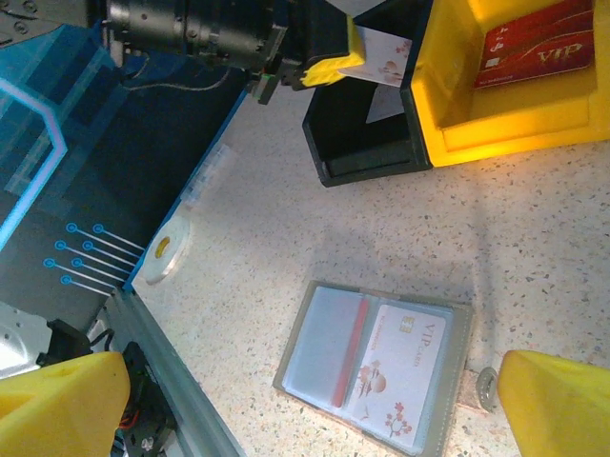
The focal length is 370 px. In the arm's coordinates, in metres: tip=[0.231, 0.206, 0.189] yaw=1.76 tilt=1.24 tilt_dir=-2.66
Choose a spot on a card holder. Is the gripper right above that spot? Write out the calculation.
Card holder: pixel (319, 347)
Where the gripper would land: (524, 455)
Error right in the picture ≈ -0.129 m
Error up in the picture ≈ 0.089 m
Picture right, in the arm's axes = (cos(yaw), sin(yaw)) = (cos(1.76), sin(1.76)) = (-0.188, 0.982)
Picture up, in the arm's axes = (-sin(yaw), cos(yaw)) = (-0.982, -0.188)
Move = error right · picture right + error up · picture up = -0.129 · (-0.188, 0.982) + 0.089 · (-0.982, -0.188) = (-0.063, -0.143) m
Goal = tip + move = (0.231, 0.206) + (-0.063, -0.143) = (0.168, 0.063) m
Length of the move = √((-0.063)² + (-0.143)²) = 0.156 m
Lined up (within 0.02 m)? 0.156 ≥ 0.02, so no
